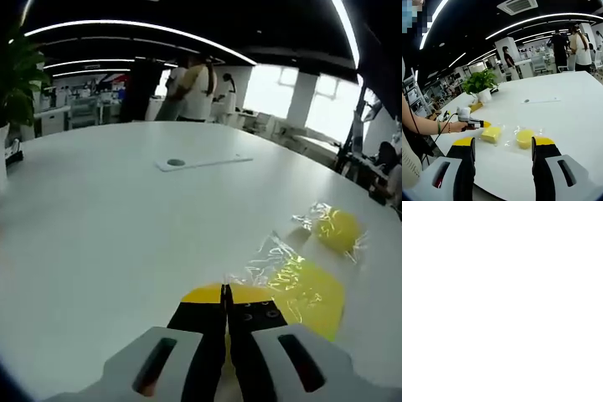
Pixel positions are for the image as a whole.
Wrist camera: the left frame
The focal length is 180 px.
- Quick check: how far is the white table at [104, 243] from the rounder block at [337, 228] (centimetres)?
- 30.2 centimetres
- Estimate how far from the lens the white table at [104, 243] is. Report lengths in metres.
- 0.173 metres
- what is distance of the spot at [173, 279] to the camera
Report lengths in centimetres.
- 15.3 centimetres
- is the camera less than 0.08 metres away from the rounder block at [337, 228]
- no
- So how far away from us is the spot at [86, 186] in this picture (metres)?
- 0.260 metres
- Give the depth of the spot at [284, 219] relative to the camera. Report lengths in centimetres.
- 25.9 centimetres
